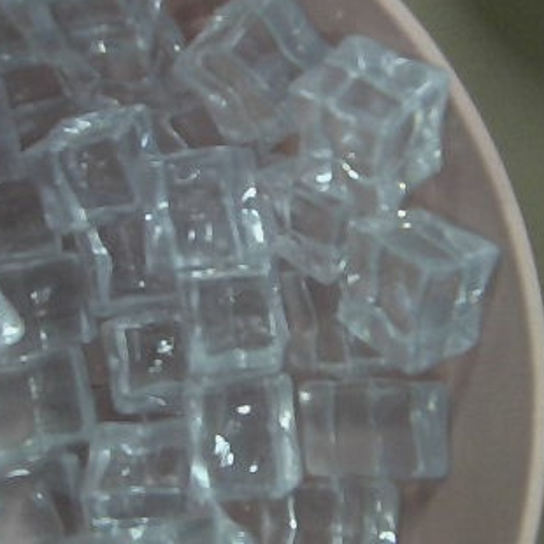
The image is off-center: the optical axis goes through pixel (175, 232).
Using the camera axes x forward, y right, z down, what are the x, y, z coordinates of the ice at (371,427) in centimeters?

(17.6, 4.2, 4.2)

